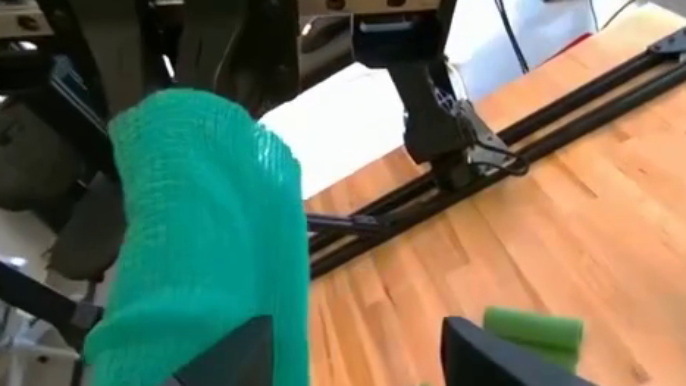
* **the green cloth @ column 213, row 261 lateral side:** Left.
